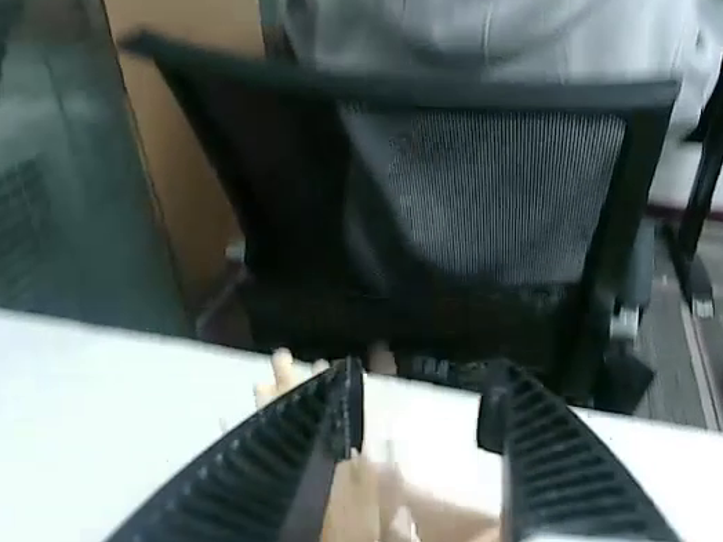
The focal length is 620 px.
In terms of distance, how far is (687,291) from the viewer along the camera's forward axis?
1.652 meters

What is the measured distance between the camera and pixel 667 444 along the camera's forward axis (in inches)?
14.76

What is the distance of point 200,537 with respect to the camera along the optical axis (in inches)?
3.28

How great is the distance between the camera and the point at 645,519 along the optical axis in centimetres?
8.4

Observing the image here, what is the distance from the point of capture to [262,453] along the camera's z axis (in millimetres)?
101

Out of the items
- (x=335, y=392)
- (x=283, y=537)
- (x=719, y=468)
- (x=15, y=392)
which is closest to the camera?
(x=283, y=537)

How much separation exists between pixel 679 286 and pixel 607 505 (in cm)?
181.1

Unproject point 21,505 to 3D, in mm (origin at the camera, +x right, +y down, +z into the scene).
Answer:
(-193, 134, 363)

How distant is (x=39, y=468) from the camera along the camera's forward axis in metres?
0.384

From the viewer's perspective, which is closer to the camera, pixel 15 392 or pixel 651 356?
pixel 15 392

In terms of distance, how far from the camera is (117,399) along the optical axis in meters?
0.425

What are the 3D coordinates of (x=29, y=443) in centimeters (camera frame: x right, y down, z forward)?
(-20.7, 10.8, 39.9)

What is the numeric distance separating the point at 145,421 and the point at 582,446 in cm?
36.3

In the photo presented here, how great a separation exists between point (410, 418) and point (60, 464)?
21.5 cm

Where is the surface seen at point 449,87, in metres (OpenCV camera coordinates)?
(0.070, -0.147, 0.502)

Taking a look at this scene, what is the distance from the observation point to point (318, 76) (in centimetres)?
53.4

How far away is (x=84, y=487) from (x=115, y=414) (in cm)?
5.4

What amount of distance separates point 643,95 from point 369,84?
0.214 meters

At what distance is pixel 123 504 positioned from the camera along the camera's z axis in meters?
0.361

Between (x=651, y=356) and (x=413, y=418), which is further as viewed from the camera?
(x=651, y=356)

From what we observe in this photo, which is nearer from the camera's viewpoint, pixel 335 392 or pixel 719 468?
pixel 335 392

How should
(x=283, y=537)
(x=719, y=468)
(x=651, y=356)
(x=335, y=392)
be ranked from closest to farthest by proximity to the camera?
(x=283, y=537), (x=335, y=392), (x=719, y=468), (x=651, y=356)

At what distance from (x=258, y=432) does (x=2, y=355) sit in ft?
1.426
